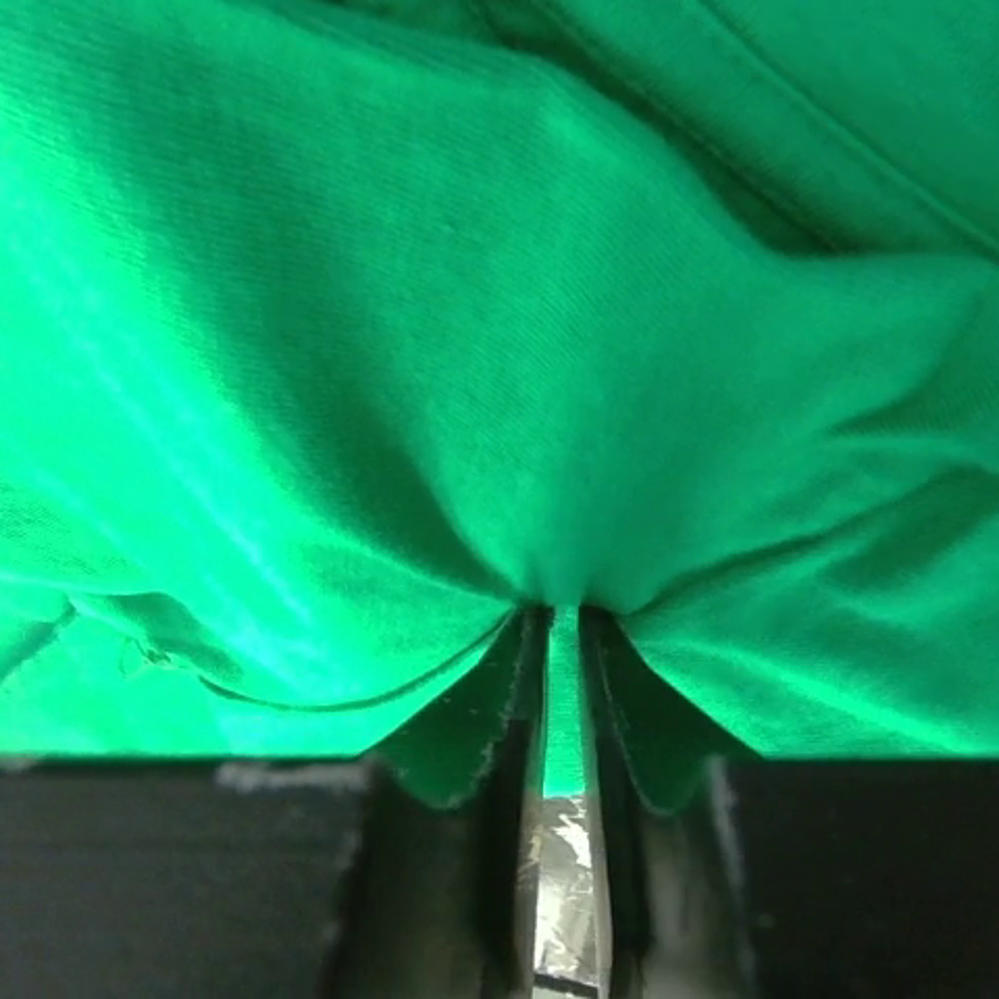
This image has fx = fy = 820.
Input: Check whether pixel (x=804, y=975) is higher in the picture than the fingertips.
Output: No.
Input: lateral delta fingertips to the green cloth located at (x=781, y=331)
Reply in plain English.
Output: Seen from the wrist camera, the green cloth is offset from the fingertips by 0.023 meters right.
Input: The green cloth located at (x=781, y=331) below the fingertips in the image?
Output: No.
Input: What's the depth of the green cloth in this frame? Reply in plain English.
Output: As far as I can tell, the green cloth is 0.082 meters from the camera.
